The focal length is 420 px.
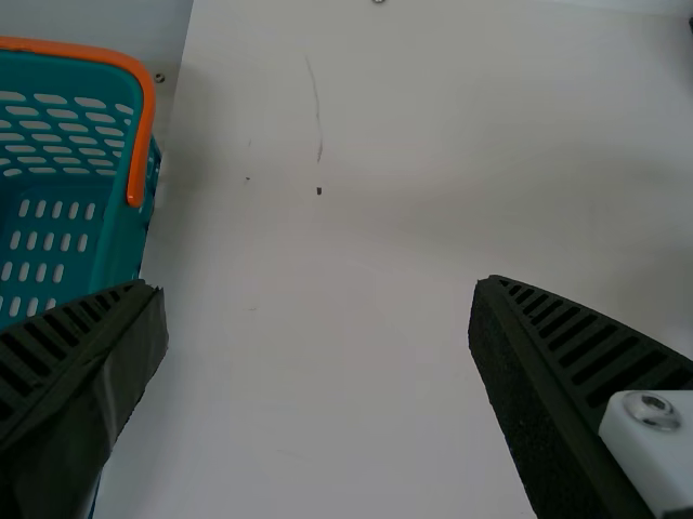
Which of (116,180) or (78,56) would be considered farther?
(78,56)

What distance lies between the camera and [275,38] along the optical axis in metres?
0.382

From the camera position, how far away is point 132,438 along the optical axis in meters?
0.283

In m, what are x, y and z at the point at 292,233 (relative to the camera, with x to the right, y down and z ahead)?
(-0.042, -0.015, 0.331)

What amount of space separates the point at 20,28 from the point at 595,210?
0.621m

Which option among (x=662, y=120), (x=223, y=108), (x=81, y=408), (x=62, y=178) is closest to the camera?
(x=81, y=408)

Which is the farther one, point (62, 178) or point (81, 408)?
point (62, 178)

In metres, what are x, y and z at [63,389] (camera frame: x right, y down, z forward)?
(-0.050, 0.024, 0.074)

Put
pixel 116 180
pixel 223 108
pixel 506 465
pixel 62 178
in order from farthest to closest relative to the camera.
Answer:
pixel 62 178, pixel 223 108, pixel 506 465, pixel 116 180

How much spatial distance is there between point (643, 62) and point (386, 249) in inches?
12.65

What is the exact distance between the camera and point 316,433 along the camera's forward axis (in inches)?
11.49

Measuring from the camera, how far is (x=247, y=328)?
30.9 centimetres

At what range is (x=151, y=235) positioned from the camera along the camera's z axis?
0.324 meters

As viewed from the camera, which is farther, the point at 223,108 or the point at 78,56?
the point at 223,108

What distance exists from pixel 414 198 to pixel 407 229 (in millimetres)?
28

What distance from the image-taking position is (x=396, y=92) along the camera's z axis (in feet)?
1.227

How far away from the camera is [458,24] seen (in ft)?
1.313

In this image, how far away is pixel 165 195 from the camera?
333 mm

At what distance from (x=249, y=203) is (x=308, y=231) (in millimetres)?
52

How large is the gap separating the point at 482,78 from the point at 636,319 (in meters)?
0.243

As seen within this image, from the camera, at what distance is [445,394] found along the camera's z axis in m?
0.305

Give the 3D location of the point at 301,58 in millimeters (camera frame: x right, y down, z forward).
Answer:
(-40, -174, 377)

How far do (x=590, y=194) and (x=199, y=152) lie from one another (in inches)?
13.05
